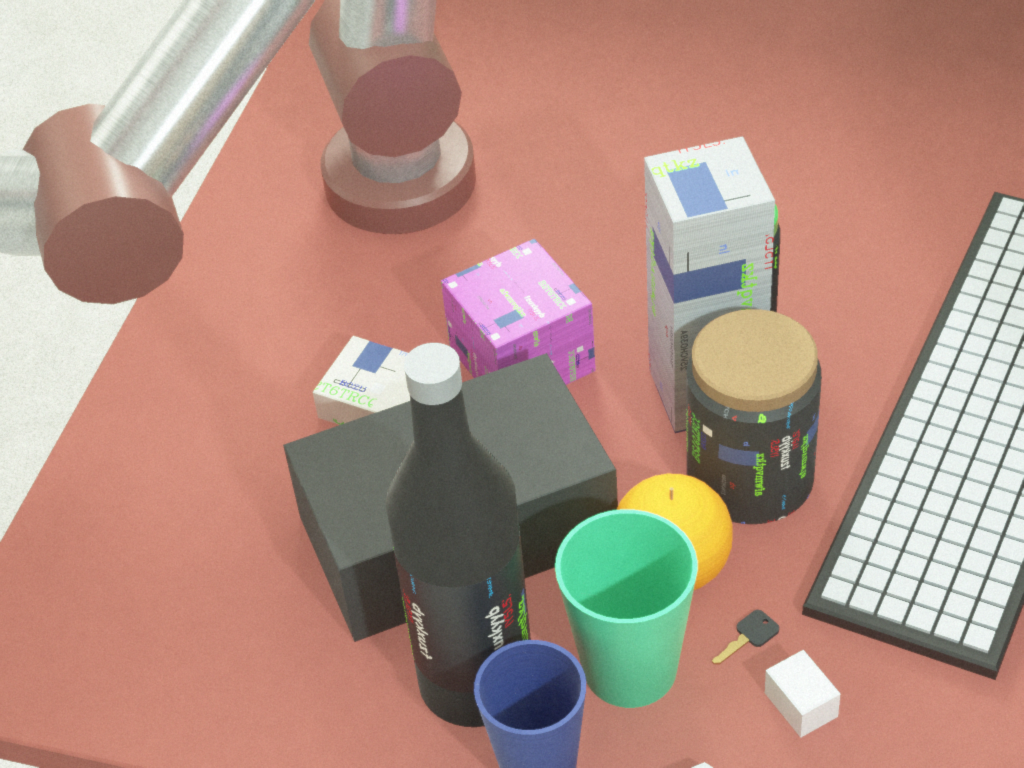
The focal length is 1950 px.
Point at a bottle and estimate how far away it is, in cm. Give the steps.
Location: (453, 541)
Endpoints: (392, 541), (518, 528)
Apparent span = √((518 - 392)² + (541 - 528)²) = 127 px
Physical span ≈ 7.3 cm
Distance = focal length · physical span / apparent span = 1950 · 7.3 / 127 = 112.1 cm
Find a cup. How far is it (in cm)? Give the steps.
Location: (627, 585)
Endpoints: (600, 697), (637, 510)
Apparent span = √((637 - 600)² + (697 - 510)²) = 191 px
Physical span ≈ 12.7 cm
Distance = focal length · physical span / apparent span = 1950 · 12.7 / 191 = 129.7 cm
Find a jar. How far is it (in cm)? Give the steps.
Location: (754, 413)
Endpoints: (754, 309), (754, 524)
Apparent span = 524 - 309 = 215 px
Physical span ≈ 15.0 cm
Distance = focal length · physical span / apparent span = 1950 · 15.0 / 215 = 136.0 cm
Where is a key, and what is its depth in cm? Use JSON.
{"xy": [750, 634], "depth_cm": 127.5}
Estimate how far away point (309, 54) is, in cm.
172.6
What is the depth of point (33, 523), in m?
1.383
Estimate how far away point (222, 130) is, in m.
2.627
